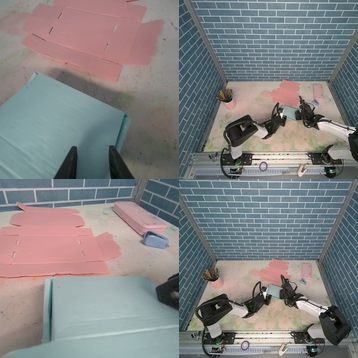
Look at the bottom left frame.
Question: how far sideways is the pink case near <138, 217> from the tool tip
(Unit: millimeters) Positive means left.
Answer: -185

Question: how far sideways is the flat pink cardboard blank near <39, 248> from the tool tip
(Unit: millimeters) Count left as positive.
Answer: 94

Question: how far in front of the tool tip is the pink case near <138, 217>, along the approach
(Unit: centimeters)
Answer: 37.3

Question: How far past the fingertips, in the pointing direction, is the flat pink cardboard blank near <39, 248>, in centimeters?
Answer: 22.3

